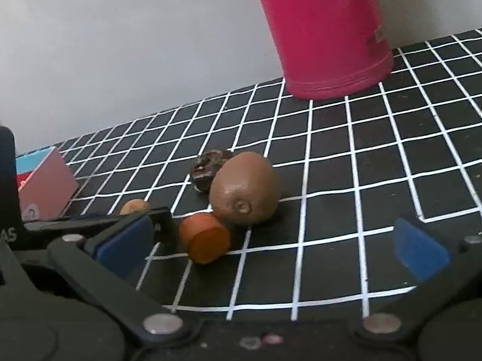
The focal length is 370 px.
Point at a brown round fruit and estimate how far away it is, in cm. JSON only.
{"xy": [206, 239], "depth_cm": 22.9}
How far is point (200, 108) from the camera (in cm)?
49.6
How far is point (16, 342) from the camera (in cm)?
4.3
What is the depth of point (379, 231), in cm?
21.9
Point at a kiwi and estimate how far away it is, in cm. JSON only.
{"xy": [244, 192], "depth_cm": 23.7}
